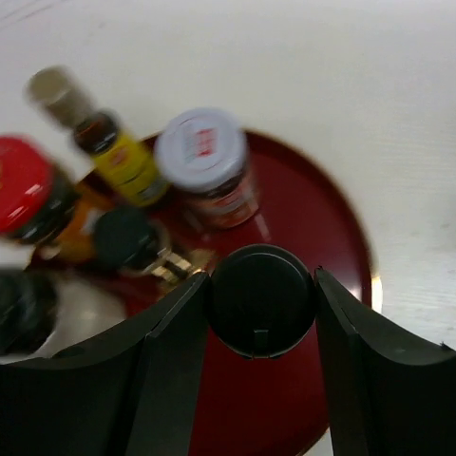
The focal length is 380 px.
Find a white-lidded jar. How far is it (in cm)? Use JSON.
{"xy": [201, 147], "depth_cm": 25.9}
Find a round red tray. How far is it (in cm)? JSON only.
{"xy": [334, 233], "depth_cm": 32.9}
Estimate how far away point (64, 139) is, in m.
0.396
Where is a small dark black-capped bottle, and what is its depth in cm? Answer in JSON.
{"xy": [259, 306], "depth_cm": 13.4}
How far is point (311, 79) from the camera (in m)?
0.388
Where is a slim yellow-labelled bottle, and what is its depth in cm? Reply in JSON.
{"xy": [125, 163], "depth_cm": 28.1}
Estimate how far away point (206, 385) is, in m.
0.300
